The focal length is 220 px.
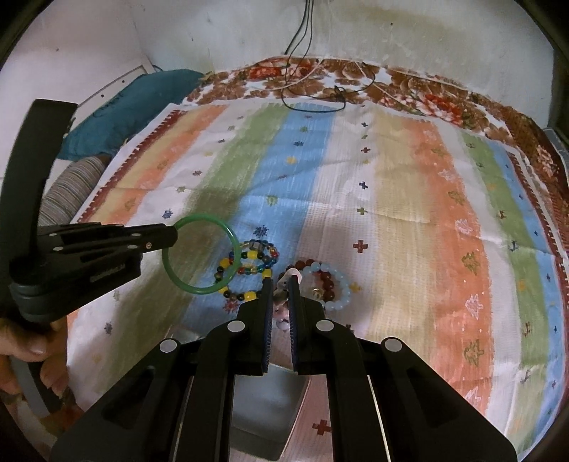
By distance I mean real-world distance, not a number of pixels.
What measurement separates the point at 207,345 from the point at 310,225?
0.26 m

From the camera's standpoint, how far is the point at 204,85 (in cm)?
73.3

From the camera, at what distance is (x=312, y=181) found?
359 millimetres

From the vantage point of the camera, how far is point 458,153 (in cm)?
38.6

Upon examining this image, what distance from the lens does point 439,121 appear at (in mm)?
467

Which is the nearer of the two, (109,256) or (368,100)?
(109,256)

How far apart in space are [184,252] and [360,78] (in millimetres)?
770

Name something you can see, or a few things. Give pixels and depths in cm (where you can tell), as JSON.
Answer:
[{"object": "multicoloured bead bracelet", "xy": [249, 270]}, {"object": "metal box", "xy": [267, 409], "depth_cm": 17.5}, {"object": "red bead bracelet", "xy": [320, 281]}]

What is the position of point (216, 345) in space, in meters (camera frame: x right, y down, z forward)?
(-0.024, 0.040, 0.066)

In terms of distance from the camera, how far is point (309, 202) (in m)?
0.34

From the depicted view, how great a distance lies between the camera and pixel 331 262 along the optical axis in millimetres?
274

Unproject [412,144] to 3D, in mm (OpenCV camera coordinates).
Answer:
(294, -202, 410)

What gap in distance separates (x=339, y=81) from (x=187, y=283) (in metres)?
0.76

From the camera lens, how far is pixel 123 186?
441 mm

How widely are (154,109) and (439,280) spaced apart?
0.96 metres

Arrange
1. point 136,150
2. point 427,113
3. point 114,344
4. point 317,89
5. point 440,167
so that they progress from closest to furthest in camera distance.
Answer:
point 114,344 → point 440,167 → point 427,113 → point 136,150 → point 317,89

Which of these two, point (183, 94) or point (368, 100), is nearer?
point (368, 100)

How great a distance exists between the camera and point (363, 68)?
0.59m
